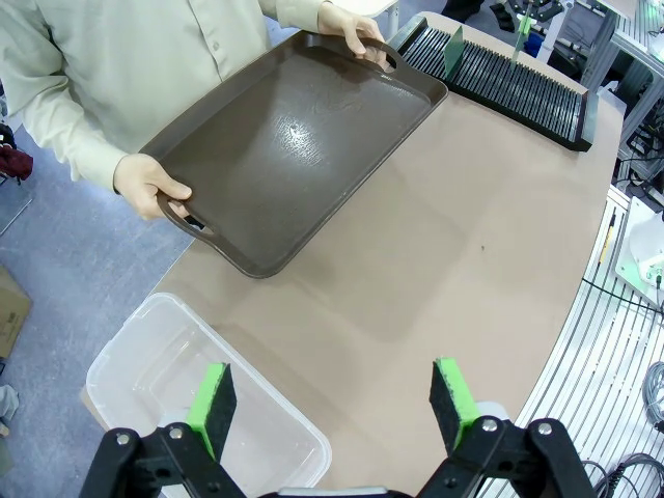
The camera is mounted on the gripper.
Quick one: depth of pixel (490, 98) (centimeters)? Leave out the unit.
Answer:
67.6
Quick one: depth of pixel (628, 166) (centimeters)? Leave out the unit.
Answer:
152.1
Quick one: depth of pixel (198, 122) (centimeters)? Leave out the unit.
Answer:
55.3
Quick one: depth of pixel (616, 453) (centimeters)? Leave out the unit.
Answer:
54.6
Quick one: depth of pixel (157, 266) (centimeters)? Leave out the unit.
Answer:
152.3
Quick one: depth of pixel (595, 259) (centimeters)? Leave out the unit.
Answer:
70.0
